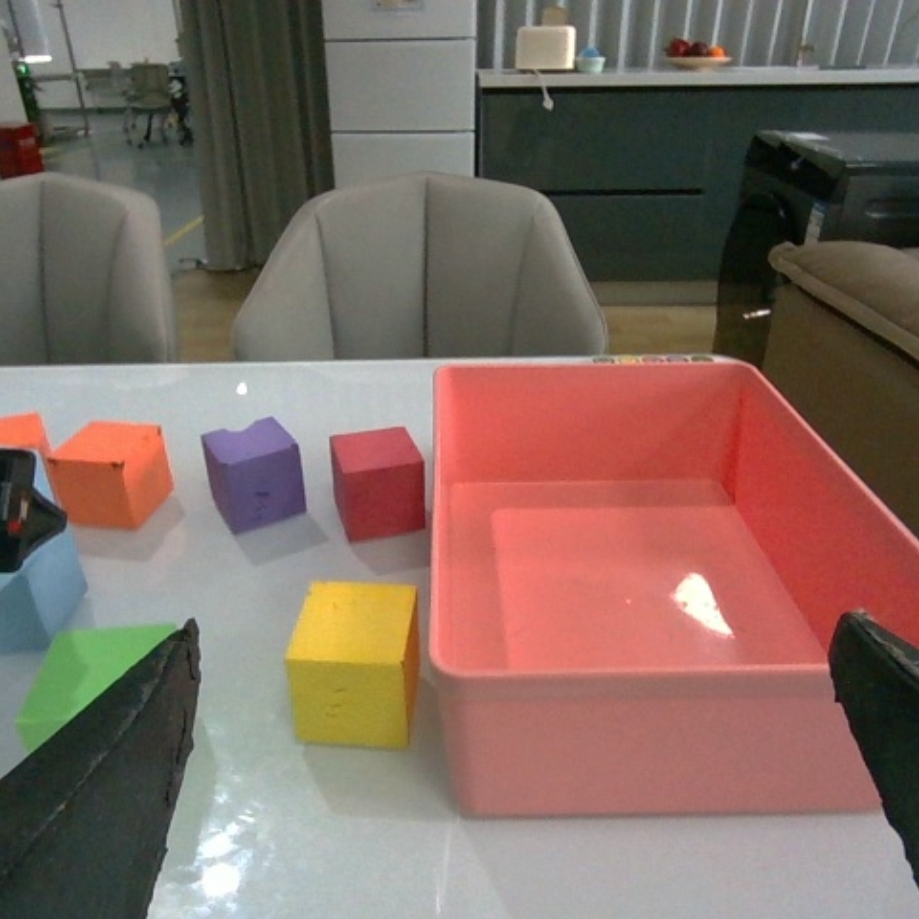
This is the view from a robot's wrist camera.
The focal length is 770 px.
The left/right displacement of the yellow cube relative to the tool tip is 4.2 centimeters to the left.
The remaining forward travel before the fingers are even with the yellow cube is 20.3 centimeters.
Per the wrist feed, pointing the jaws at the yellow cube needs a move down.
